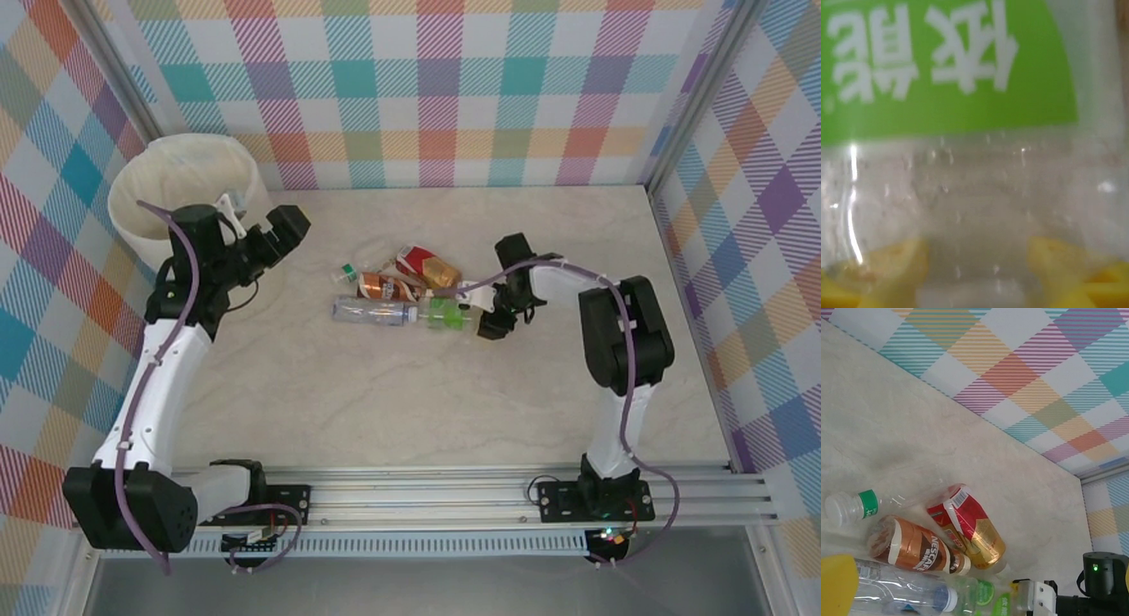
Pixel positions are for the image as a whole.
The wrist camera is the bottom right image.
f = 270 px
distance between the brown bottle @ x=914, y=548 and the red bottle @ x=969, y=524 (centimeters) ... 10.1
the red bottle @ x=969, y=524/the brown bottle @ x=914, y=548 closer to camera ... brown bottle
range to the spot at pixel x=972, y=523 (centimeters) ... 42.1
